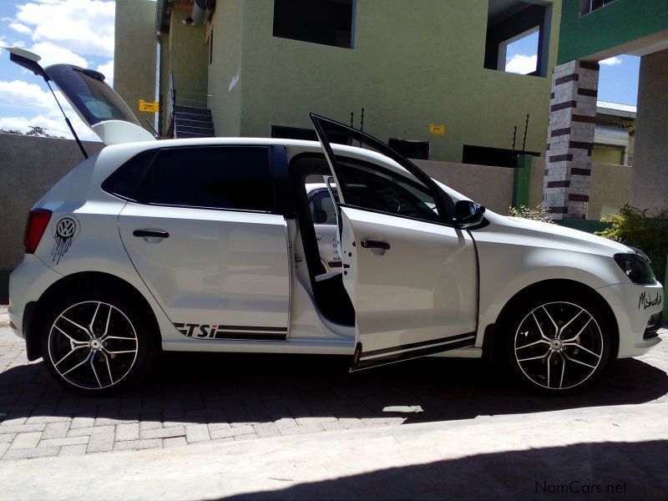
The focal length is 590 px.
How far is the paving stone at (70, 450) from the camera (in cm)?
332.8
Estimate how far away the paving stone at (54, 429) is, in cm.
359.6
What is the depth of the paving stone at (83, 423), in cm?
371.3
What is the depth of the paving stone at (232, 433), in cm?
361.7
